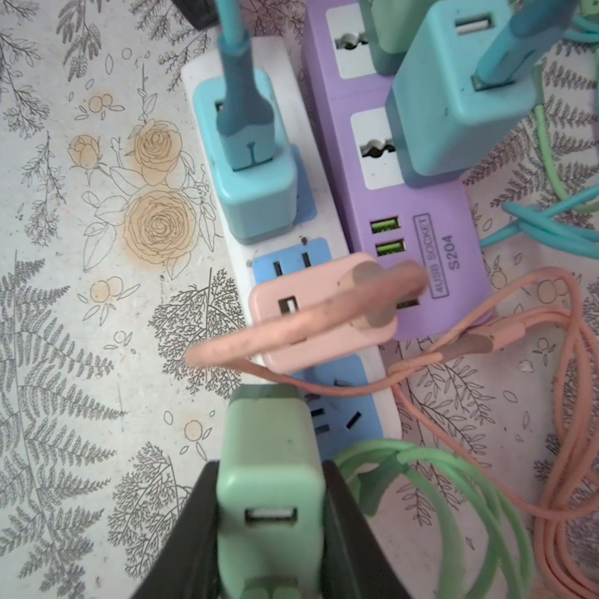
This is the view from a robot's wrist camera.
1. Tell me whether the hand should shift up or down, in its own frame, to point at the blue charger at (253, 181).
Up
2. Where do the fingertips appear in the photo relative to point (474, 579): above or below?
Above
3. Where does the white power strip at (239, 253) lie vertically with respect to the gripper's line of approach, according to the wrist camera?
Up: 3.6cm
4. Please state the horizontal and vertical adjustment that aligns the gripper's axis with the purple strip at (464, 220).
Right: 8.4cm / up: 4.9cm
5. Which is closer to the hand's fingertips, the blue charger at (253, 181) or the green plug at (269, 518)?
The green plug
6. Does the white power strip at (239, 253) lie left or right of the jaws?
Left
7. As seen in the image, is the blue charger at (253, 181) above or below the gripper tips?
Above
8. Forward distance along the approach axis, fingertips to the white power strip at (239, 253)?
7.5cm
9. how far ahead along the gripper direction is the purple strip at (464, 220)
7.8cm
